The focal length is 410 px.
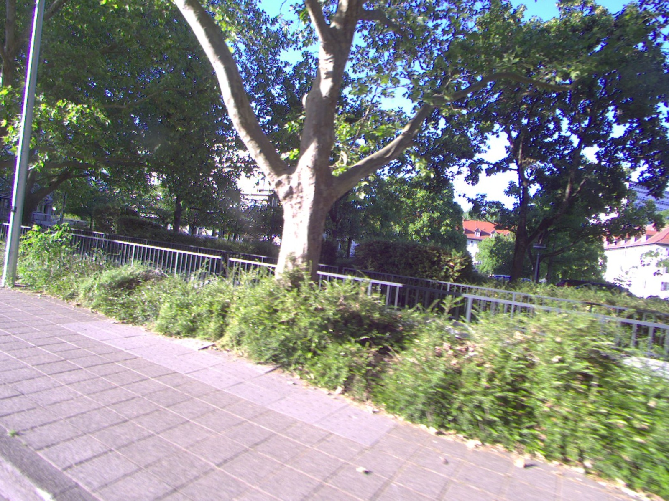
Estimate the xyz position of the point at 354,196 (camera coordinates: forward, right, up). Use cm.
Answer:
(722, 34, 90)

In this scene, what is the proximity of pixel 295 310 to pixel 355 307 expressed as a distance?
2.63ft

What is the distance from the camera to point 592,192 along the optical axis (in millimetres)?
16935

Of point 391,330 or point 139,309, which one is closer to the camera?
point 391,330

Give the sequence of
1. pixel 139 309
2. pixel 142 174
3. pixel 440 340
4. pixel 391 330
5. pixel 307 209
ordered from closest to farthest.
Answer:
pixel 440 340, pixel 391 330, pixel 307 209, pixel 139 309, pixel 142 174

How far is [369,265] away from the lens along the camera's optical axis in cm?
1234

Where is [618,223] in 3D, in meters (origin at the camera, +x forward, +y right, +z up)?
(20.60, 14.07, 1.31)

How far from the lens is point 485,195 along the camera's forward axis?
85.0 ft

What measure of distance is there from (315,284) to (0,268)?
7.22 metres

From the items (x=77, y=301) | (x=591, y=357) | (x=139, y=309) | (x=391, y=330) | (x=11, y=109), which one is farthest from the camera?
(x=11, y=109)

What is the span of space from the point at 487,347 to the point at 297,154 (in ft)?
12.4

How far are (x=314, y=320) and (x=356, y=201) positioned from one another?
293 cm

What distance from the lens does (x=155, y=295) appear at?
19.6 feet

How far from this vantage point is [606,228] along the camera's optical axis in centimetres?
2078

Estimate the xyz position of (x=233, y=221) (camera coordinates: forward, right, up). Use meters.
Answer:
(17.36, -4.24, 1.18)

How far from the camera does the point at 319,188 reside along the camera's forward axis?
5478 mm

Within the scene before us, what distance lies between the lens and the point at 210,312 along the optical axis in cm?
542

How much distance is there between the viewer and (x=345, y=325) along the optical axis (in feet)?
16.3

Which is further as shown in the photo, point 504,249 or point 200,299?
point 504,249

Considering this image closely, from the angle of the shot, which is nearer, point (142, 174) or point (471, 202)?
point (471, 202)

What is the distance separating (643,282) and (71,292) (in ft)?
318

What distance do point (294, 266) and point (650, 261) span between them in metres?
76.9

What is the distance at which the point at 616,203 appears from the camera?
782 inches
